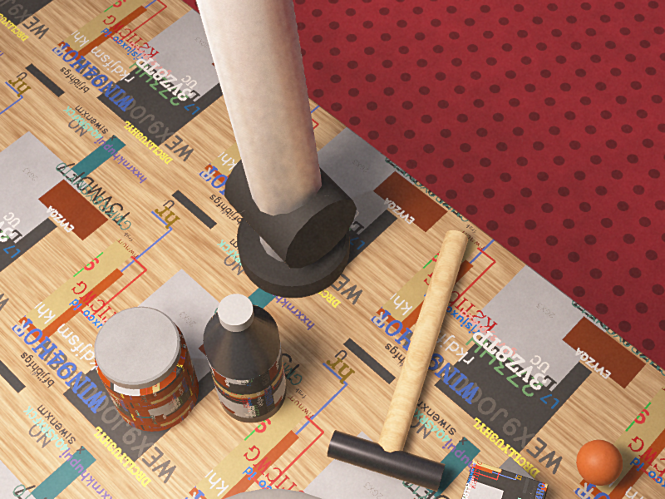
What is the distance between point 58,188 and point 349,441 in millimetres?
448

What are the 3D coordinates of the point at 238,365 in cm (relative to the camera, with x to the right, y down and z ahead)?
(-8.2, 10.2, 92.7)

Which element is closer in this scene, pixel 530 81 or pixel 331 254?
pixel 331 254

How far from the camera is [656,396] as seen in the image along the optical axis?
105.0 cm

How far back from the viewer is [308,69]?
7.430 ft

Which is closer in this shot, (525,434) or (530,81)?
(525,434)

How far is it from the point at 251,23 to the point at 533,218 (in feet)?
4.59

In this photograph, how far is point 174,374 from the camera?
3.147 ft

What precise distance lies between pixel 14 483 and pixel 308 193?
1.309ft

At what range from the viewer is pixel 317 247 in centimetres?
105.0

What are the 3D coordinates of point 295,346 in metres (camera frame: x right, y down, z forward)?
(-0.038, 0.100, 1.083)

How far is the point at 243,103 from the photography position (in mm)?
844

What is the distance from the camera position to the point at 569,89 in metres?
2.23

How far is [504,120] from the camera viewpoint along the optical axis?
219.1 centimetres

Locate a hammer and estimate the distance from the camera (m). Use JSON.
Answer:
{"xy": [409, 386], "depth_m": 1.032}

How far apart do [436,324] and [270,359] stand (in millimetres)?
207

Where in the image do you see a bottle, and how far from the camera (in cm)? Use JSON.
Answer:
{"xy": [245, 359], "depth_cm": 92.5}

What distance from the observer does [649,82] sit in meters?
2.23

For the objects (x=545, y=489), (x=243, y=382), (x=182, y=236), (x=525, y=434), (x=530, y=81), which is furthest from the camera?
(x=530, y=81)
